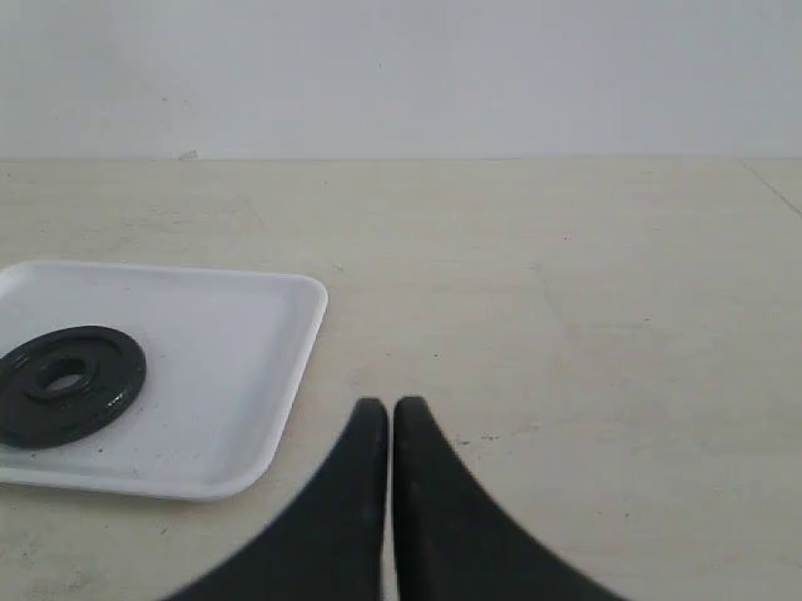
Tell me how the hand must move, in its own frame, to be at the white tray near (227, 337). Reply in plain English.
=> Measured from the fingertips in the end effector's frame, the white tray near (227, 337) lies 113 millimeters to the left, 114 millimeters down and 279 millimeters forward.
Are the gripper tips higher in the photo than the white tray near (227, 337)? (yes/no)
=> No.
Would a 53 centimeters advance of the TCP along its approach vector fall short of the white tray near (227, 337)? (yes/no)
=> no
